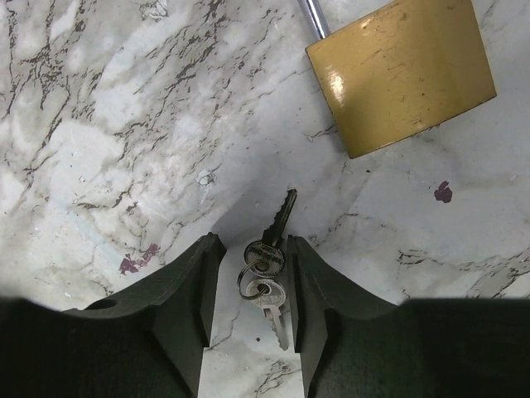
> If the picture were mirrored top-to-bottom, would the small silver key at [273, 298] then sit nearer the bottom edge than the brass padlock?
no
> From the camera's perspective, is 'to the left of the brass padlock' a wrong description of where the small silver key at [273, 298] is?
no
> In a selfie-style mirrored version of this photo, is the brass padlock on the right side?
no
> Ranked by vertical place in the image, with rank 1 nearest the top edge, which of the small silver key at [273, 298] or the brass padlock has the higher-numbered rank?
the small silver key
